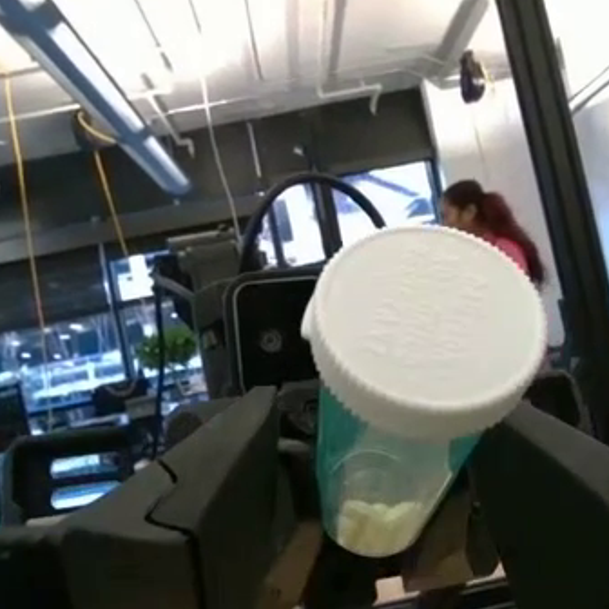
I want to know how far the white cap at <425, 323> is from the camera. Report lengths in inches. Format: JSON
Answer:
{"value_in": 2.3}
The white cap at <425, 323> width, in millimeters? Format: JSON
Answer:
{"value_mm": 23}
